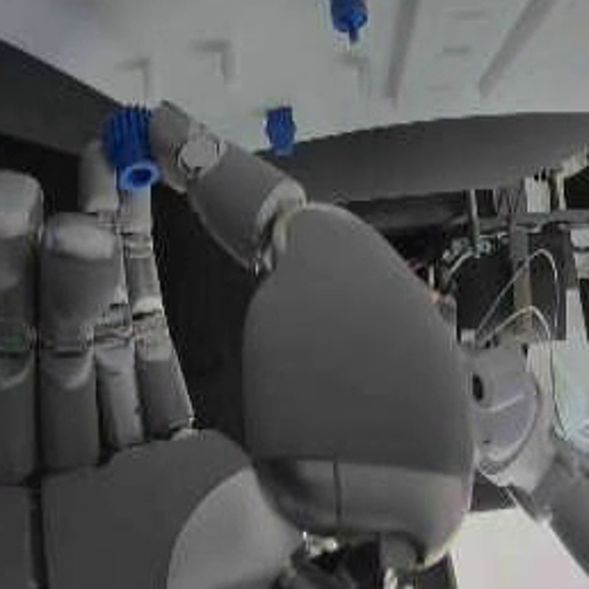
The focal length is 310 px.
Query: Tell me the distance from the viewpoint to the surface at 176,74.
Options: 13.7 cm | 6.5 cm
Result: 13.7 cm
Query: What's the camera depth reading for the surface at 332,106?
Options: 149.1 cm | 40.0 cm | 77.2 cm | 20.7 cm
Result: 20.7 cm
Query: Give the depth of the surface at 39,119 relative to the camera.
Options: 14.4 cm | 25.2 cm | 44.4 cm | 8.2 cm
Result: 14.4 cm
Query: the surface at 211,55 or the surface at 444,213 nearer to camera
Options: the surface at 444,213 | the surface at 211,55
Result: the surface at 211,55
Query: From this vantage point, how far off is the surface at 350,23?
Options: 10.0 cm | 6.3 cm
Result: 10.0 cm
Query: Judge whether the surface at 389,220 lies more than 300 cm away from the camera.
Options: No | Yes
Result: No
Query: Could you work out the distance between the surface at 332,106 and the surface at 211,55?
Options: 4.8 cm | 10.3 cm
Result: 10.3 cm
